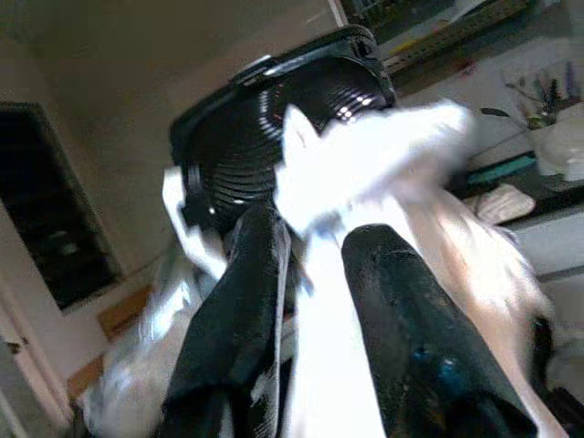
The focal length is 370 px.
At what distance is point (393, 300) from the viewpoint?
0.067 meters

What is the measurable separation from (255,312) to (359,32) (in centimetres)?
69.5

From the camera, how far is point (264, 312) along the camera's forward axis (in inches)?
2.47

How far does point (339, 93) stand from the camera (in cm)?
66.4

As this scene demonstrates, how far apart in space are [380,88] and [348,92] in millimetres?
56

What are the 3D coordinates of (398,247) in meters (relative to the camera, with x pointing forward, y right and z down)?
(0.081, 0.023, 0.007)

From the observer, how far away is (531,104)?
50.22 inches

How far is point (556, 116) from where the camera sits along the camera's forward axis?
118.8 centimetres

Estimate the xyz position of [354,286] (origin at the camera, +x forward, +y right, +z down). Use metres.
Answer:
(0.079, 0.013, 0.015)

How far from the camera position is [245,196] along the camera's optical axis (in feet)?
2.383

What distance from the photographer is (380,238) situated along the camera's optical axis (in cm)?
8.7

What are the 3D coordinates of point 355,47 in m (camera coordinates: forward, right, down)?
(0.656, 0.112, -0.297)

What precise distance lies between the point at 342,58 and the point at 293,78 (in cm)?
9.7

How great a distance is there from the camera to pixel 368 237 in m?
0.090

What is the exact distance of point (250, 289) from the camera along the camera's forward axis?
0.065m
